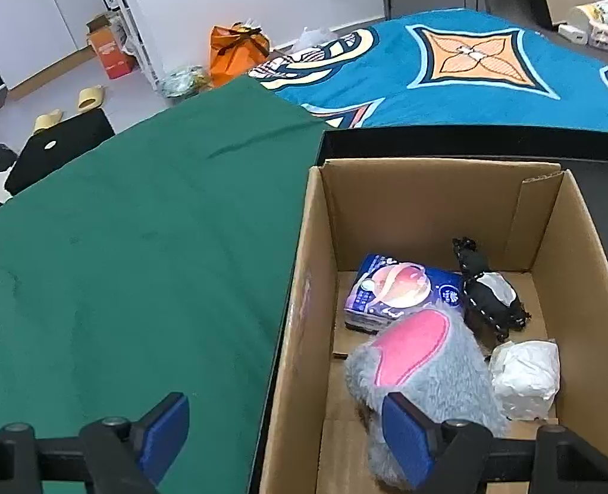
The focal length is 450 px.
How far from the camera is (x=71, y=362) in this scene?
32.9 centimetres

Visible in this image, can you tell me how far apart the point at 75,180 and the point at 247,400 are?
1.278 feet

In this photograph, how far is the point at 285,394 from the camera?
0.166 metres

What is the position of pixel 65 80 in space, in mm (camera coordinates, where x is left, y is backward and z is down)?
(1305, -2088, -968)

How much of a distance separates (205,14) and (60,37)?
1.321 meters

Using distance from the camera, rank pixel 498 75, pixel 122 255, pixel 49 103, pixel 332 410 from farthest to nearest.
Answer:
pixel 49 103
pixel 498 75
pixel 122 255
pixel 332 410

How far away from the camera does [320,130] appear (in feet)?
1.537

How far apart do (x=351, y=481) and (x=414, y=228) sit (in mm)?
158

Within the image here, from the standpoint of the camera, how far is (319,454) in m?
0.229

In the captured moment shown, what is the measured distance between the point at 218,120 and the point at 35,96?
2.208 m

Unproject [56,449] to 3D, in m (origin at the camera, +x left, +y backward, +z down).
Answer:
(0.054, -0.078, 0.043)

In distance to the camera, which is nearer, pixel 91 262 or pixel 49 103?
pixel 91 262

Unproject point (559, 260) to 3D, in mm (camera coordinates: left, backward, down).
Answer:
(-154, -236, 4)

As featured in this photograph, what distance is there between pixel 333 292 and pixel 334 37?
1.339 metres

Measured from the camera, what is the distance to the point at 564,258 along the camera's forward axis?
0.228 metres

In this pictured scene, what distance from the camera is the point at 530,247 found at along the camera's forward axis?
27.2 cm

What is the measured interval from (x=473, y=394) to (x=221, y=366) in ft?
0.617

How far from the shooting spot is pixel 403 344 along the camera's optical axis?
0.187m

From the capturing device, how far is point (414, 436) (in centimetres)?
10.1

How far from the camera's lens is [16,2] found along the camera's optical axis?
178.0cm

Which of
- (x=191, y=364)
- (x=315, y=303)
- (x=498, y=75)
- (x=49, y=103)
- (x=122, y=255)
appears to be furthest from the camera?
(x=49, y=103)

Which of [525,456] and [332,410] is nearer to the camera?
[525,456]

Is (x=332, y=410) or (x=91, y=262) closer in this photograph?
(x=332, y=410)
